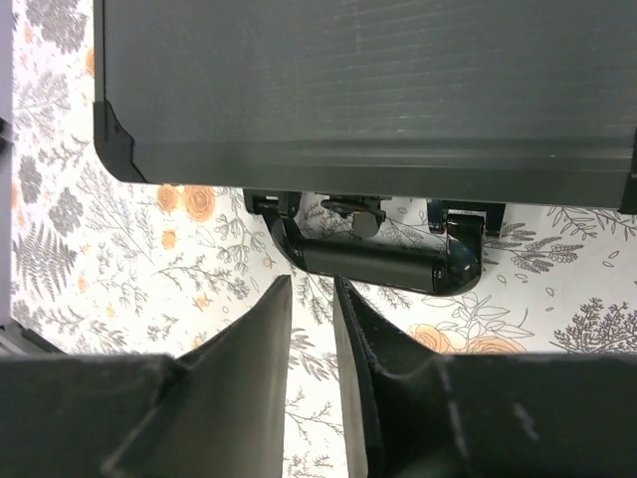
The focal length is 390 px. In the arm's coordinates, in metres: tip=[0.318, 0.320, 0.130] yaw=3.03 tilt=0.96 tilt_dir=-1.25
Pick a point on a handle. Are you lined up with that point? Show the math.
Handle: pixel (378, 264)
Going straight down, the gripper lands at: (394, 263)
Gap right in the picture ≈ -0.010 m
Gap up in the picture ≈ -0.001 m
Picture right, in the arm's axes = (cos(yaw), sin(yaw)) = (cos(3.03), sin(3.03)) = (-0.994, 0.111)
Picture up, in the arm's axes = (-sin(yaw), cos(yaw)) = (-0.111, -0.994)
Move = gap right × picture right + gap up × picture up = -0.010 × (-0.994, 0.111) + (-0.001) × (-0.111, -0.994) = (0.010, 0.000) m
New position = tip + move = (0.318, 0.320) + (0.010, 0.000) = (0.328, 0.320) m
Distance to move = √(0.010² + 0.000²) = 0.010 m
Lined up (within 0.02 m)? 0.010 < 0.02, so yes
